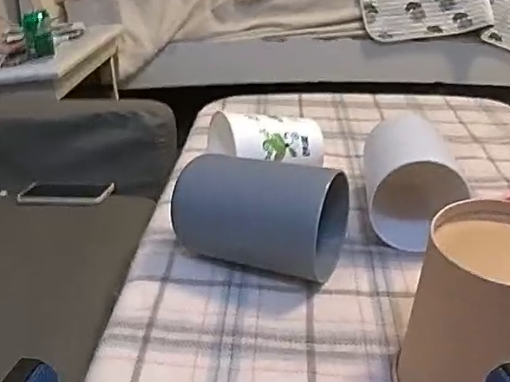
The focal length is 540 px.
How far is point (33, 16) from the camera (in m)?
1.020
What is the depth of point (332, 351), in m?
0.284
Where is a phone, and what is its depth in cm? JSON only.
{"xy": [40, 191], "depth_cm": 87.5}
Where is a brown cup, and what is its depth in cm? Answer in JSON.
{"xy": [503, 266], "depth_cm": 21.0}
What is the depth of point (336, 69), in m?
1.537
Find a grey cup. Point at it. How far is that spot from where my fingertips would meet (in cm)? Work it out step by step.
Where the fingertips would meet: at (268, 356), depth: about 13.1 cm
Grey cup: at (243, 211), depth: about 31.9 cm
Forward = object depth - fingertip depth = 31.9 - 13.1 = 18.8 cm
Right of the fingertips: about -1.5 cm
Down from the fingertips: about -3.8 cm
Total distance = sqrt(forward^2 + right^2 + down^2) = sqrt(18.8^2 + (-1.5)^2 + (-3.8)^2) = 19.2 cm
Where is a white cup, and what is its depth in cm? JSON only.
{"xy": [247, 137], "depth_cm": 40.1}
